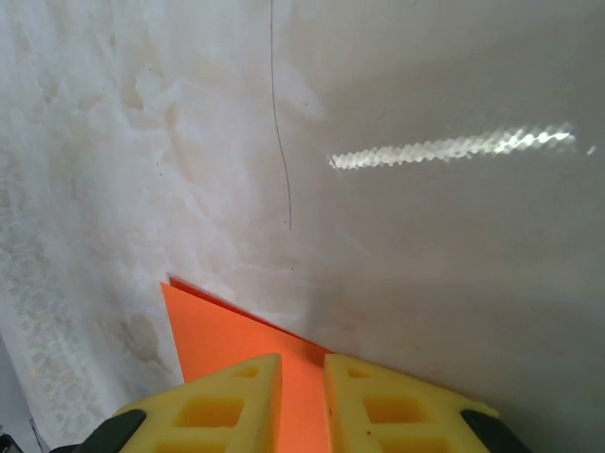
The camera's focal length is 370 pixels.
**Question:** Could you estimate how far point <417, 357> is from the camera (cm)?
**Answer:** 7.7 cm

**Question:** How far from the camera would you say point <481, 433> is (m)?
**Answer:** 0.056 m

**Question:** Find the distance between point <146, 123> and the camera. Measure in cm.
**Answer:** 11.7 cm

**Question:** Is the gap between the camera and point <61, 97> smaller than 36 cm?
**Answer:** Yep

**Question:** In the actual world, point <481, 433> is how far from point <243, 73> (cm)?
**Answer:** 8.4 cm

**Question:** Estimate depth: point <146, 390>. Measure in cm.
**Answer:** 18.9 cm

